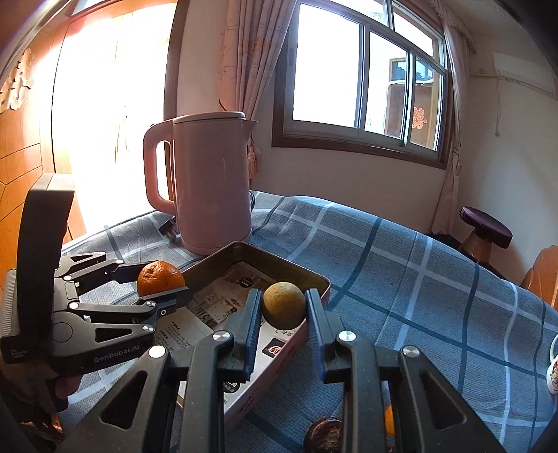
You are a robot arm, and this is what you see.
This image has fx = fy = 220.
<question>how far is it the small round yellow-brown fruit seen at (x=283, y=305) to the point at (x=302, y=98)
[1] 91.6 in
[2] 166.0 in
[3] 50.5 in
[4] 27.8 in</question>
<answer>3</answer>
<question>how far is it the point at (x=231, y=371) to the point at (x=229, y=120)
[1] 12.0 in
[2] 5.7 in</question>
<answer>1</answer>
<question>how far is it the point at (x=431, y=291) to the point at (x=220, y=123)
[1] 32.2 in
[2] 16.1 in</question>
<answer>2</answer>
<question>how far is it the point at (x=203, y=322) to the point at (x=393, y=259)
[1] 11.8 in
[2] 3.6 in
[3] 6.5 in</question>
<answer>1</answer>
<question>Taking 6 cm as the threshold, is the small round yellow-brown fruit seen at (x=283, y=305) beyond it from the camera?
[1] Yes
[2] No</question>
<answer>1</answer>
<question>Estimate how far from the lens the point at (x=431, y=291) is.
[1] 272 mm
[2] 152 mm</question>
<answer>1</answer>
